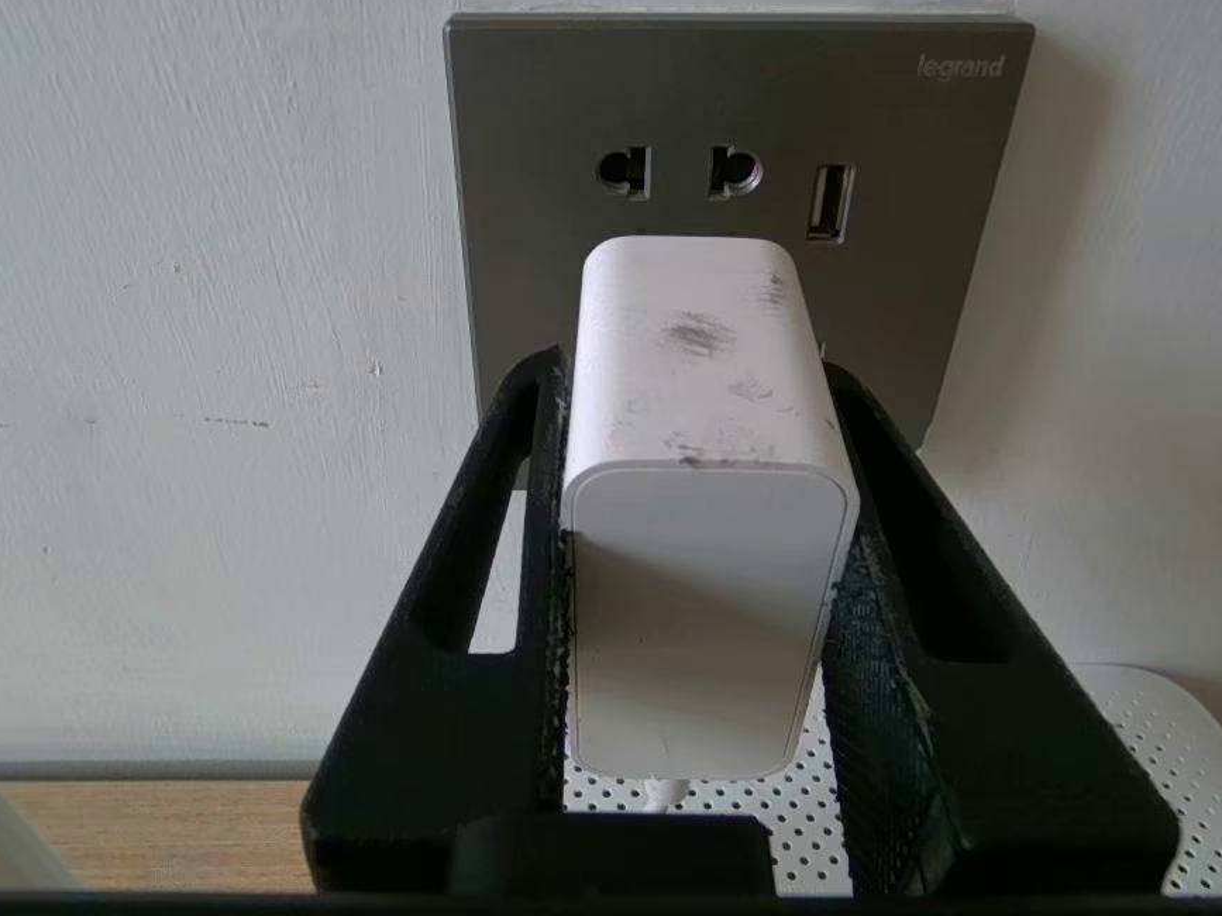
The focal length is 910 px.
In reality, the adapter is 3 cm wide.
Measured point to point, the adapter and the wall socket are 7 cm apart.
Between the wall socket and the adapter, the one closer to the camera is the adapter.
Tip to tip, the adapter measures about 7 cm.
